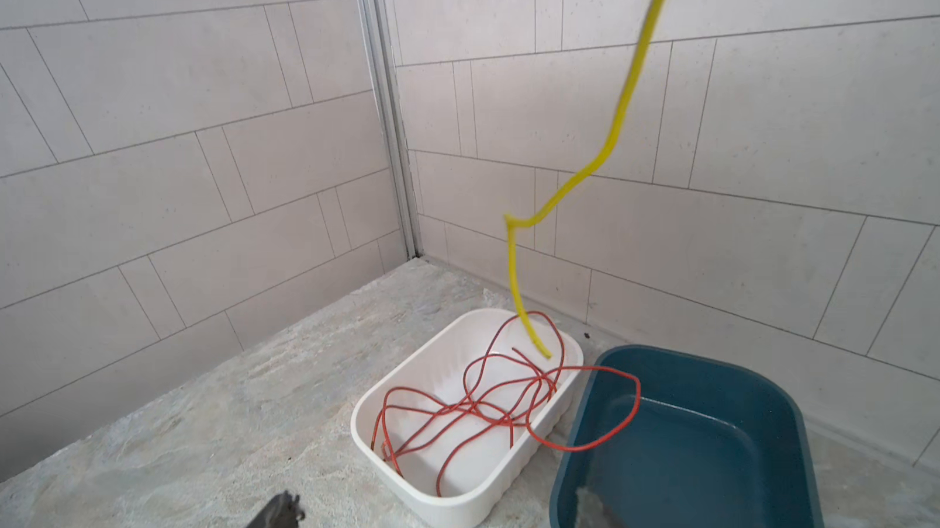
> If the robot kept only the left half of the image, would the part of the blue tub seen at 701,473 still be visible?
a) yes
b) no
b
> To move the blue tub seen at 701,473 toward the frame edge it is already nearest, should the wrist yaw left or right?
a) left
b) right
a
